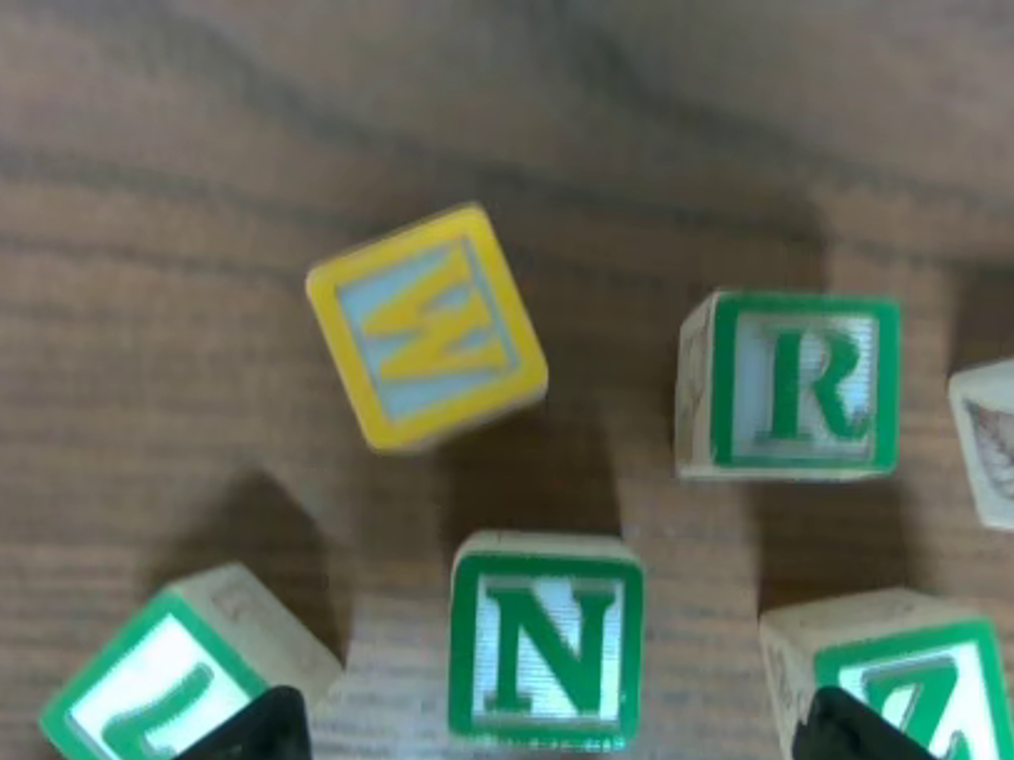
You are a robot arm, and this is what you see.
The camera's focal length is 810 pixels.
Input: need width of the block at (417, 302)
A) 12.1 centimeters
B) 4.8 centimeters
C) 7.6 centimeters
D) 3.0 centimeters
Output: D
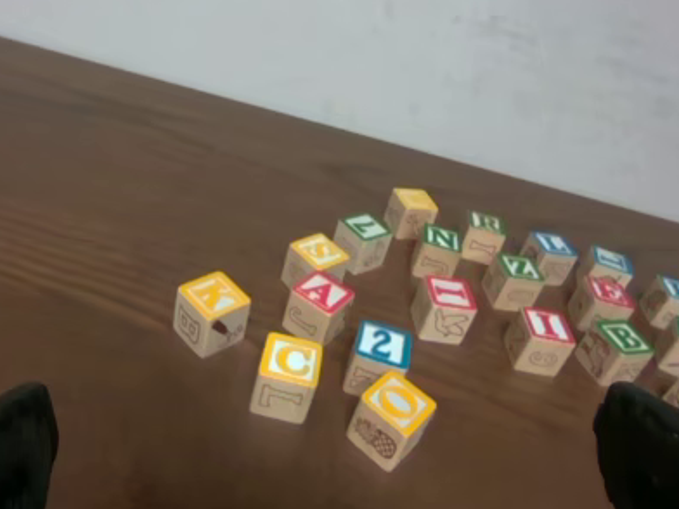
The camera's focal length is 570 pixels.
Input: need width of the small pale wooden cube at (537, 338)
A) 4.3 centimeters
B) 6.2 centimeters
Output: A
